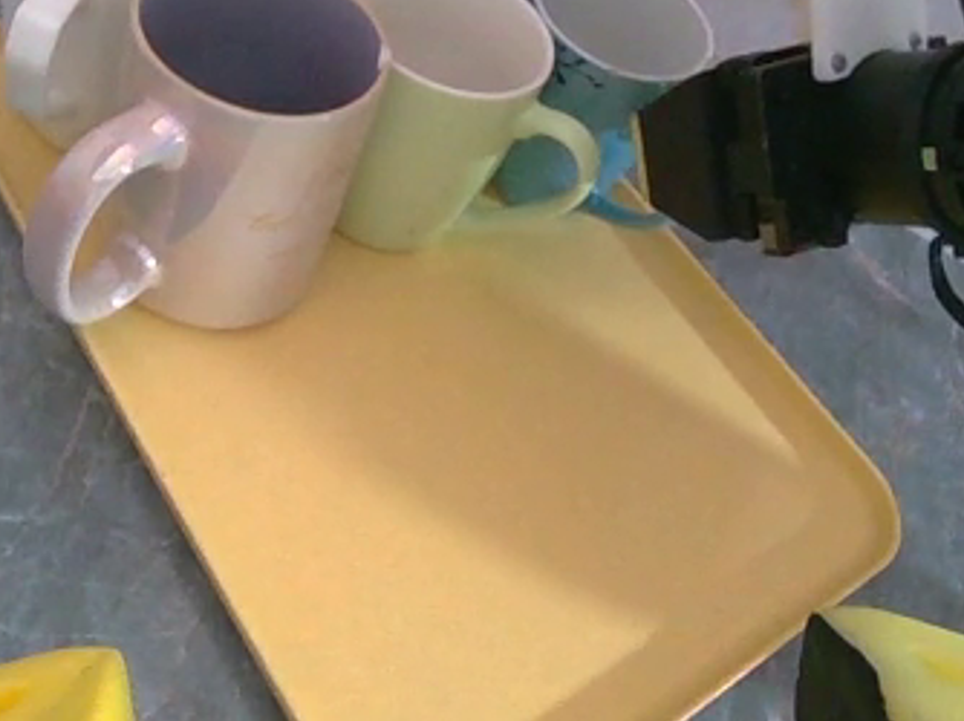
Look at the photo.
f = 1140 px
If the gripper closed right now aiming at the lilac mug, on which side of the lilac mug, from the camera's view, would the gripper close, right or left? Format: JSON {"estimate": "right"}
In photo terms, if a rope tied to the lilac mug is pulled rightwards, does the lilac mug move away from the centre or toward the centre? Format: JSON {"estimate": "toward the centre"}
